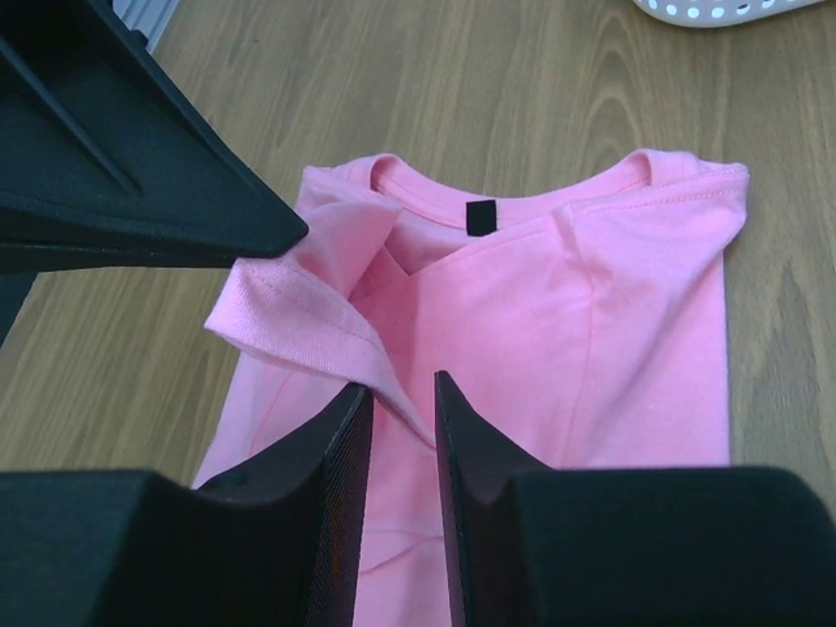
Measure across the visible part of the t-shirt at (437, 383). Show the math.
Physical size ≈ 22.9 cm
Edges: (236, 370), (726, 403)
Size in pixels = √((726 - 236)² + (403 - 370)²) = 491 px
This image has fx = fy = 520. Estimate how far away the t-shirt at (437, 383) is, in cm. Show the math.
Depth = focal length · physical size / size in pixels = 520 · 22.9 / 491 = 24.3 cm
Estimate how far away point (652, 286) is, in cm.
21.2
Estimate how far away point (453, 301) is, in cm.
25.0
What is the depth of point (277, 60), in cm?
38.7
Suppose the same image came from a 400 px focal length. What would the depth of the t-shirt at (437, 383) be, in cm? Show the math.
Depth = focal length · physical size / size in pixels = 400 · 22.9 / 491 = 18.7 cm
